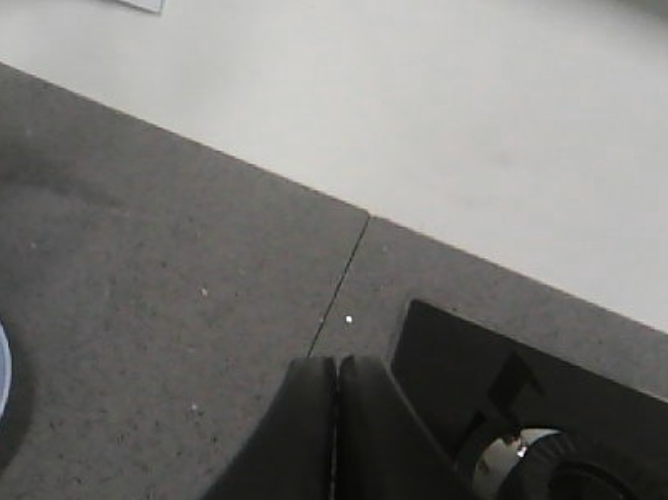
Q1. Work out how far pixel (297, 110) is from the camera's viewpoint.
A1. 0.716 meters.

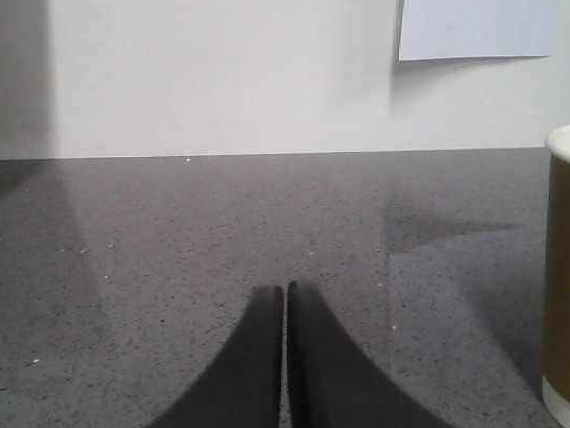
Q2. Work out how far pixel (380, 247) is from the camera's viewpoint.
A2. 0.403 meters.

